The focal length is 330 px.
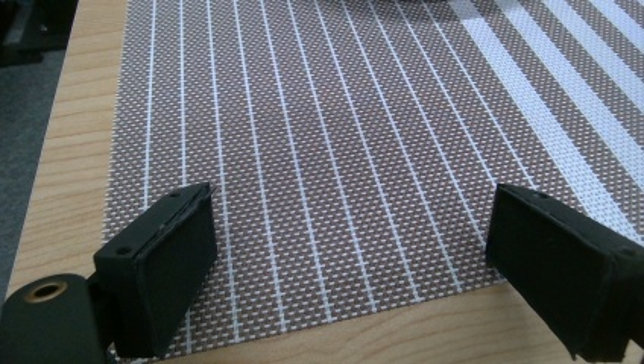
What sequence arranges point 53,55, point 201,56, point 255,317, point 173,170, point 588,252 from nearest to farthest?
point 588,252 → point 255,317 → point 173,170 → point 201,56 → point 53,55

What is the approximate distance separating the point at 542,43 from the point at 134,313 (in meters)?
0.18

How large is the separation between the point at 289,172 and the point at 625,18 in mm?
173

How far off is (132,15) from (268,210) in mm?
124

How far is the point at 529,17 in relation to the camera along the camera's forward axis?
6.07 inches

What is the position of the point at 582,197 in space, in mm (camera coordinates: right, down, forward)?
(88, 5, 110)

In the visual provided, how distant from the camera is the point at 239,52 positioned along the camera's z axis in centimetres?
14.5

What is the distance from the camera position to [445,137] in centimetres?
12.2

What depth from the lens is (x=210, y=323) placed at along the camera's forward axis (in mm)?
92

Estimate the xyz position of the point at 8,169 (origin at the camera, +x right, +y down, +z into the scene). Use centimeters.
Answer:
(-79.5, -3.3, 82.9)

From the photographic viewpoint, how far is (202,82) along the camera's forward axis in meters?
0.14

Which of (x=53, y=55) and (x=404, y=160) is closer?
(x=404, y=160)

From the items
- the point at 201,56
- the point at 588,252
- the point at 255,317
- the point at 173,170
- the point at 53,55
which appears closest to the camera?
the point at 588,252

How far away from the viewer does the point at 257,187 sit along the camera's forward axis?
0.370ft

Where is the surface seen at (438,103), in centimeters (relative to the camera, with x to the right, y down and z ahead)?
(4.6, -3.1, 13.0)

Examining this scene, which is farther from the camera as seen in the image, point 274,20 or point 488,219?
point 274,20

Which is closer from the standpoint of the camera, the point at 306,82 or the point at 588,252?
the point at 588,252

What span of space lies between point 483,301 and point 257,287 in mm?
66

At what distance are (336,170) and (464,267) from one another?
0.05 meters

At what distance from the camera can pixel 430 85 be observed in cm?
13.4

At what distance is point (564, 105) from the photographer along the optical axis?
129 millimetres

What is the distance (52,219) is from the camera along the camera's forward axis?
0.353 feet

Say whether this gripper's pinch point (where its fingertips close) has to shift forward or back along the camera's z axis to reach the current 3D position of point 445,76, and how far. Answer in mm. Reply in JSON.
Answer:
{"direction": "forward", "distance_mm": 23}

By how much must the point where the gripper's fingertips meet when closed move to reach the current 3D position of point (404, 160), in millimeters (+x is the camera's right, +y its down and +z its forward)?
(20, -15, 4)

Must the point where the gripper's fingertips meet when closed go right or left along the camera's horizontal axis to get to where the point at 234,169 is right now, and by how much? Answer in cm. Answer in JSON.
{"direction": "left", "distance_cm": 4.0}

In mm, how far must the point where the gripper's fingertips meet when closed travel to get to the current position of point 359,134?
27

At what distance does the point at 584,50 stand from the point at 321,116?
0.396 ft
